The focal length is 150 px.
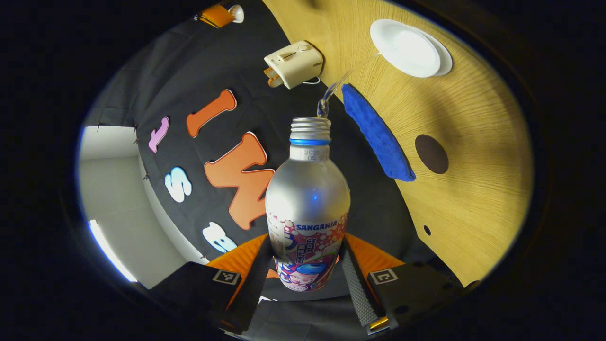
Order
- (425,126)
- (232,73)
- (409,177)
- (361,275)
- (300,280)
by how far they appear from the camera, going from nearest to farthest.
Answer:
(361,275), (300,280), (425,126), (409,177), (232,73)

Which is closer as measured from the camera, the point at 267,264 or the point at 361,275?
the point at 361,275

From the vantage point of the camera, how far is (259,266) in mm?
87

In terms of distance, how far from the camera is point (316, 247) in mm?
93

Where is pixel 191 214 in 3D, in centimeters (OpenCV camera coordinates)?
(-64.1, 27.4, 66.6)

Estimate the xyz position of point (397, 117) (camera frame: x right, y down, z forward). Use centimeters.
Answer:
(20.7, -13.5, 26.3)

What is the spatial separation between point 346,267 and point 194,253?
129.0 cm

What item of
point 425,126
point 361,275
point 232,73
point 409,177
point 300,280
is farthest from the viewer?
point 232,73

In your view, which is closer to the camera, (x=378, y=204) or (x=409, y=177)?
(x=409, y=177)

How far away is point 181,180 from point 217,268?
2.792 ft

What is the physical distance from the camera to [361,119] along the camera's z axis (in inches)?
16.09

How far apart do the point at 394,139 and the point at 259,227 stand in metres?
0.620

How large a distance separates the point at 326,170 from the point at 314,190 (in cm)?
1.8

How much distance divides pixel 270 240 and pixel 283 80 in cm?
48.9

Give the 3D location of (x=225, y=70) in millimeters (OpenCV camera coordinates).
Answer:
(-342, -505, 452)

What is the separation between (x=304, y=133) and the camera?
0.298 ft

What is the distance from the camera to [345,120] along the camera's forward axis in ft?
1.700

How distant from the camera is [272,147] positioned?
567 mm

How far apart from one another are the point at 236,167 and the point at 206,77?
510mm

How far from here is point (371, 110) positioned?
33.7cm

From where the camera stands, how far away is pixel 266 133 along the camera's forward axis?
0.564m

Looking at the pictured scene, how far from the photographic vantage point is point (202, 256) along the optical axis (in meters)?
0.765

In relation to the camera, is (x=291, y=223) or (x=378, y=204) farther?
(x=378, y=204)
